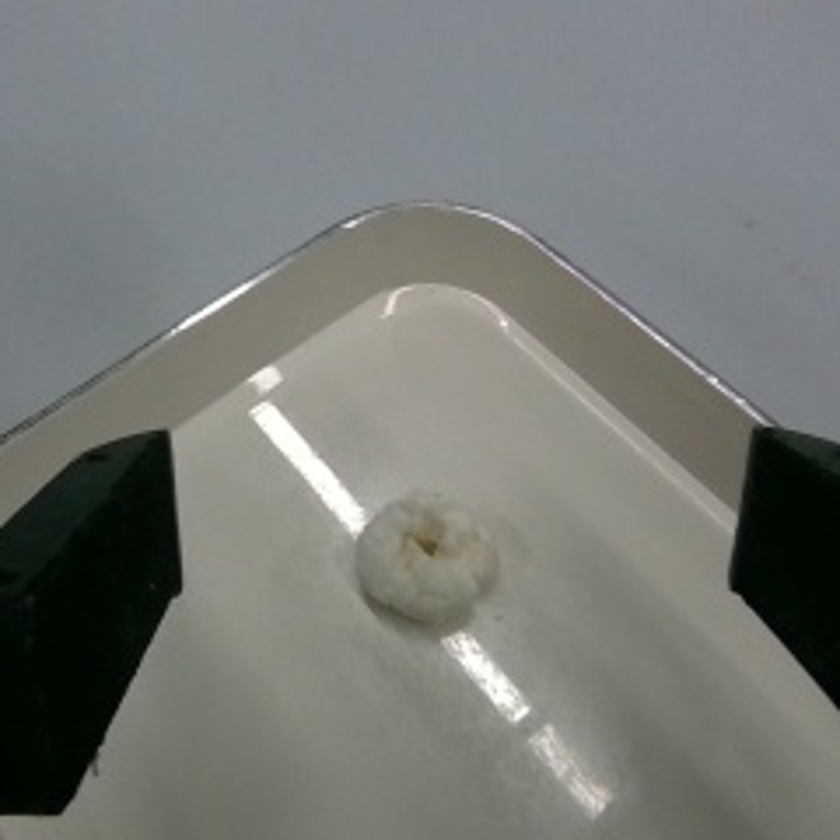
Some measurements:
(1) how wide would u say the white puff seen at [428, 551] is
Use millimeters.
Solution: 22 millimeters
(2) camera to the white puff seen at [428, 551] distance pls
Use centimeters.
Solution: 12.5 centimeters
